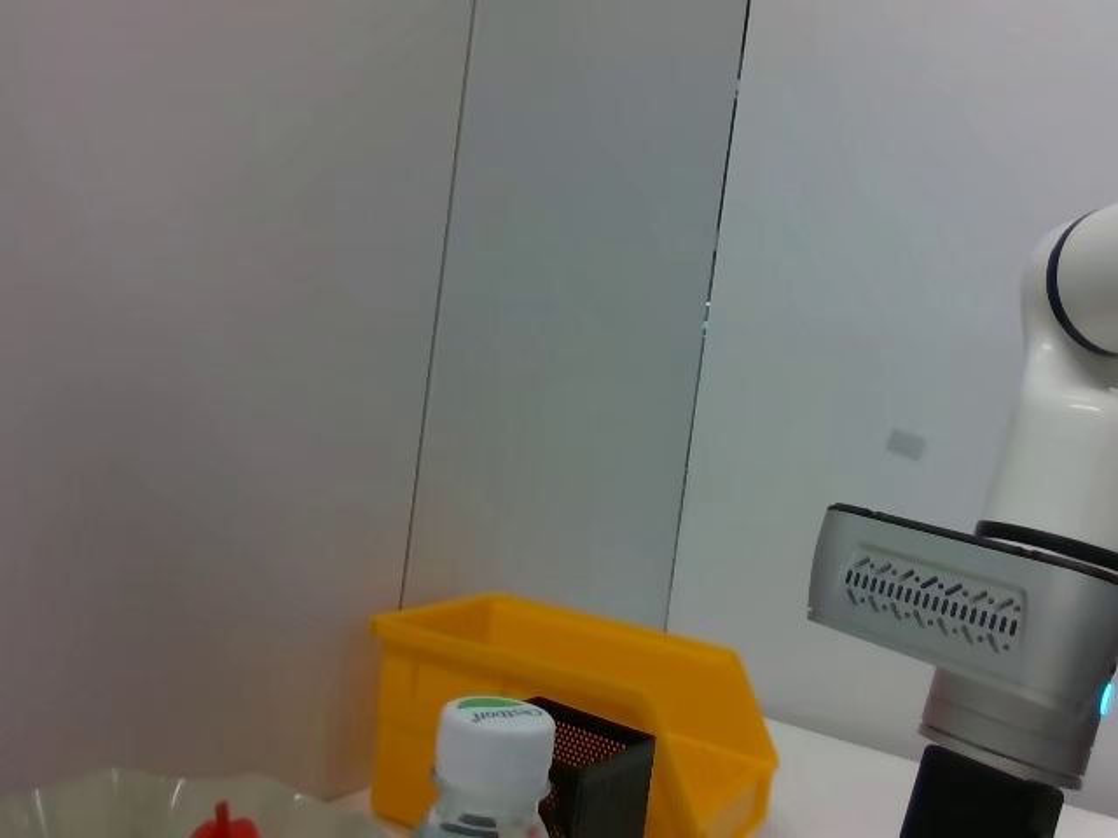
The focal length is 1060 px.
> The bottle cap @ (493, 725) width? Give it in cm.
3.0 cm, roughly.
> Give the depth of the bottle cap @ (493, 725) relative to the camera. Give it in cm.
Somewhere near 27.8 cm.
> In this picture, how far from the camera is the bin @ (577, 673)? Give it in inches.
22.1 in or so.
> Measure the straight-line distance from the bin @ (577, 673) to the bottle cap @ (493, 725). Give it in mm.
Around 291 mm.
